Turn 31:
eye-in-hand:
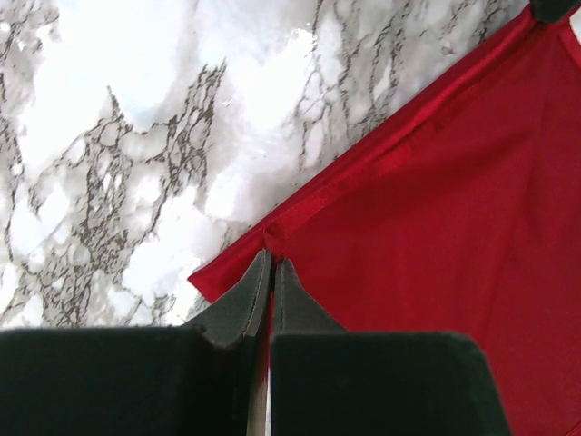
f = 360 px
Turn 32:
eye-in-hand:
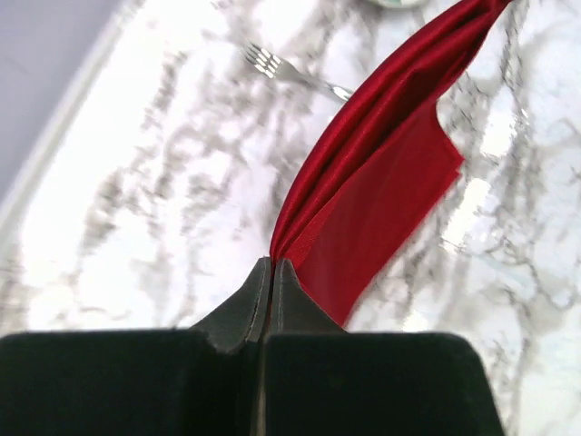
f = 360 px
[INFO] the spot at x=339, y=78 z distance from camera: 383 millimetres
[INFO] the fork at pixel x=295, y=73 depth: 385 millimetres
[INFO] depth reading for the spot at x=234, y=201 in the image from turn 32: 379 millimetres
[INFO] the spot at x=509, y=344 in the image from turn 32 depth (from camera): 356 millimetres
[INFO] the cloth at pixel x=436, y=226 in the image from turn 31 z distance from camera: 188 millimetres
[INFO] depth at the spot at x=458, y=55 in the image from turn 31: 189 millimetres
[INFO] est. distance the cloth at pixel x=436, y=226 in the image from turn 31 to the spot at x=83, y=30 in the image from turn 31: 202 millimetres
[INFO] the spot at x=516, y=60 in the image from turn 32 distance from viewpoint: 375 millimetres
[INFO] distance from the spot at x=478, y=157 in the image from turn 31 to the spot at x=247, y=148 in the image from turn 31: 121 millimetres
